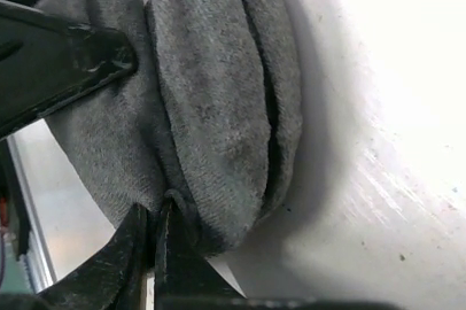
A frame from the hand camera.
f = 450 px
Question: How far would the fingers have to move in a straight line to touch the grey sock near x=203, y=125? Use cm.
Answer: 4.8 centimeters

